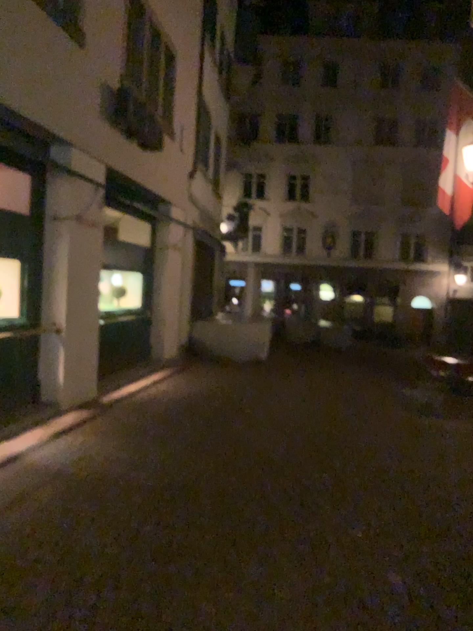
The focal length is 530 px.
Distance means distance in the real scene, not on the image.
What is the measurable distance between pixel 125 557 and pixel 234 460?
6.35ft

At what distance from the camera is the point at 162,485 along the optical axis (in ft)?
14.0

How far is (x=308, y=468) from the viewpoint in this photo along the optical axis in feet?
16.0

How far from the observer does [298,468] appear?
486cm

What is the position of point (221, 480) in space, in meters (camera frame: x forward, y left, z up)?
(4.47, 0.12, -1.44)

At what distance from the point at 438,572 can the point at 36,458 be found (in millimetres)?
3258

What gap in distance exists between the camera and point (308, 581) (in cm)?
301

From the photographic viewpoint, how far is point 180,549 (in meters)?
3.27

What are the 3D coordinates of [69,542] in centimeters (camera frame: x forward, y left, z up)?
(326, 102, -143)

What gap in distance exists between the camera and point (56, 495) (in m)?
3.91

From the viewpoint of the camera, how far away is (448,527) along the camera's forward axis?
393cm

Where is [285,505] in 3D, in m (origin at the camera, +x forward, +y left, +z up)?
(4.05, -0.38, -1.50)

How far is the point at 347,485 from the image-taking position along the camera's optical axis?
179 inches

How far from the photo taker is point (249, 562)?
3.18m
